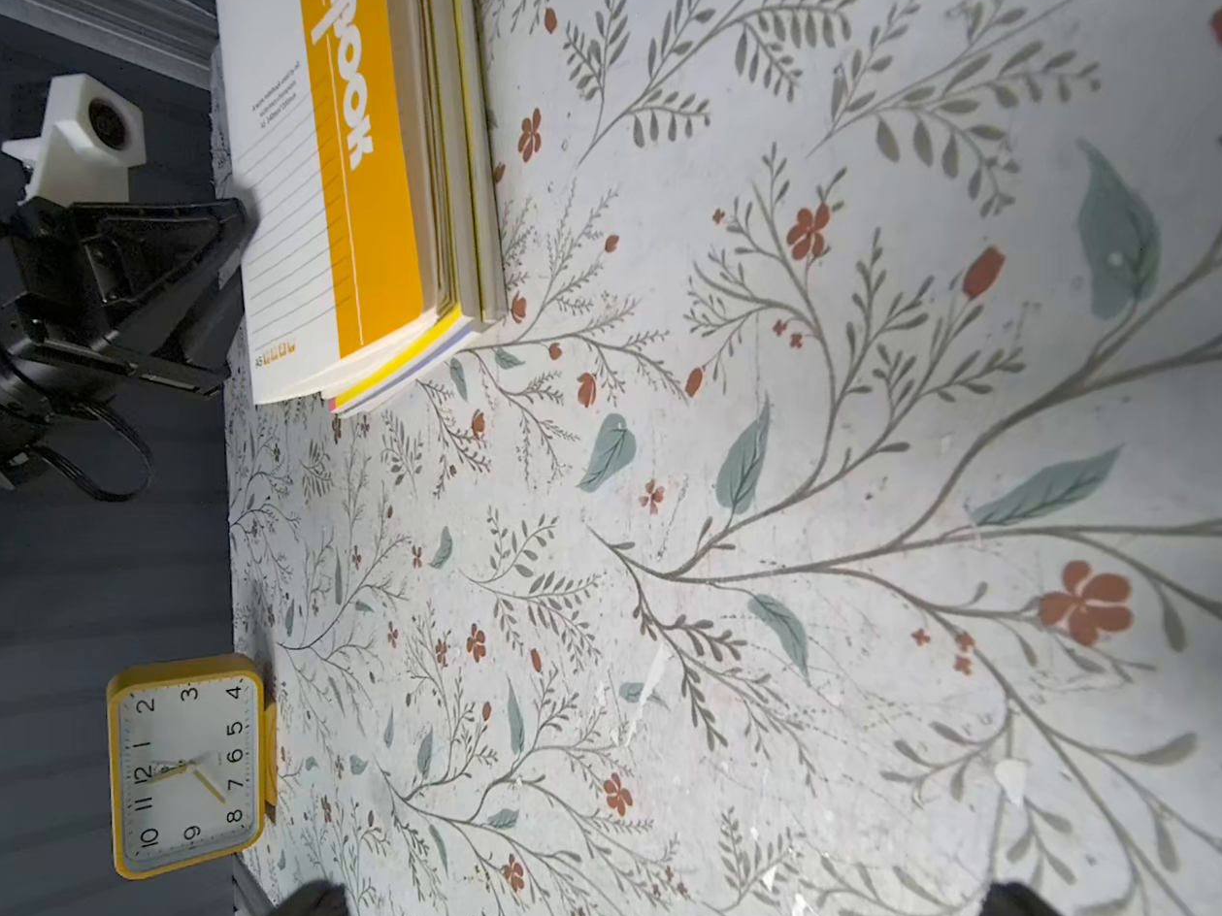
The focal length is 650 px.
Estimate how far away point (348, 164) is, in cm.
27.3
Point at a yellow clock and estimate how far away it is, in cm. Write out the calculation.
Pixel: (185, 767)
Edges: (188, 660), (199, 863)
Size in pixels = √((199 - 188)² + (863 - 660)²) = 203 px
True size ≈ 15.5 cm
Depth = focal length · true size / size in pixels = 650 · 15.5 / 203 = 49.6 cm
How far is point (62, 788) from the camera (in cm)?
58.2
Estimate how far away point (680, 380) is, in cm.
20.8
